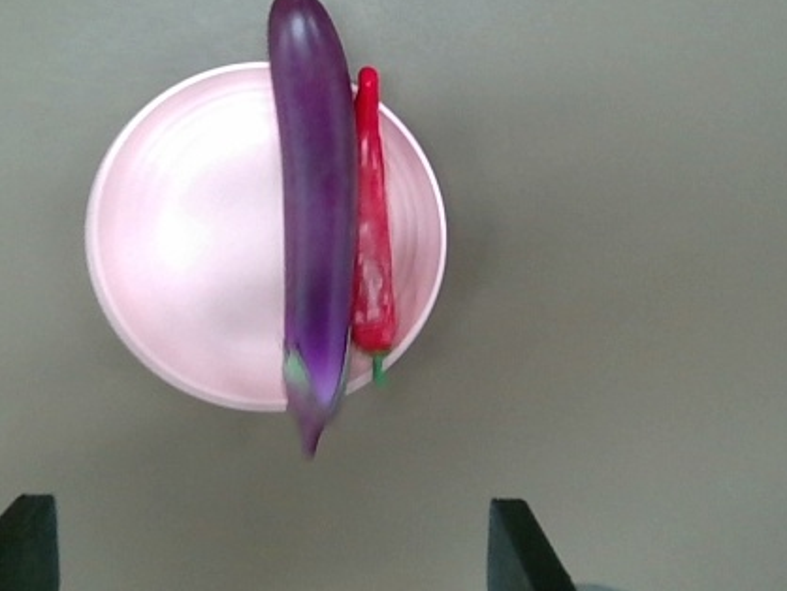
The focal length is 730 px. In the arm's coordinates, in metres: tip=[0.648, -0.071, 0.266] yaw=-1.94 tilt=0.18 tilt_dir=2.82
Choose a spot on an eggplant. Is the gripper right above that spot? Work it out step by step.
Eggplant: at (317, 202)
Going straight down, the gripper lands at: (297, 248)
Error right in the image ≈ 0.010 m
Error up in the image ≈ 0.024 m
Image right, in the arm's axes = (cos(yaw), sin(yaw)) = (cos(-1.94), sin(-1.94)) = (-0.361, -0.933)
Image up, in the arm's axes = (-sin(yaw), cos(yaw)) = (0.933, -0.361)
Move = error right × image right + error up × image up = 0.010 × (-0.361, -0.933) + 0.024 × (0.933, -0.361) = (0.019, -0.018) m
Target = tip + move = (0.648, -0.071) + (0.019, -0.018) = (0.667, -0.089) m
Length of the move = √(0.019² + (-0.018)²) = 0.026 m
Lined up (within 0.02 m)? 0.026 ≥ 0.02, so no
